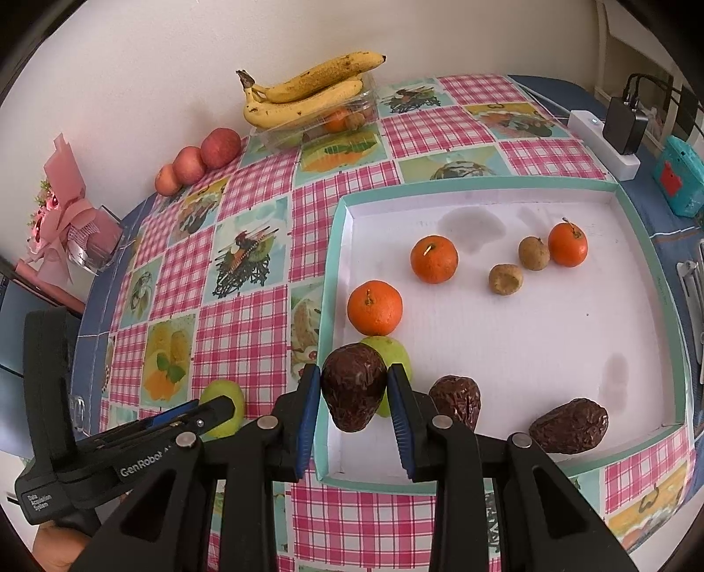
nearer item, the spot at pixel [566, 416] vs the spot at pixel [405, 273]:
spot at pixel [566, 416]
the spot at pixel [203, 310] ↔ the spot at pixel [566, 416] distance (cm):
35.3
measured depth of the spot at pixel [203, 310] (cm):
28.1
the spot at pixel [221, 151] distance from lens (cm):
38.6
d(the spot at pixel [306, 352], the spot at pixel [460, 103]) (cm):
40.2
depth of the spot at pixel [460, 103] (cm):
29.8
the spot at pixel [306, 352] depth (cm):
22.1
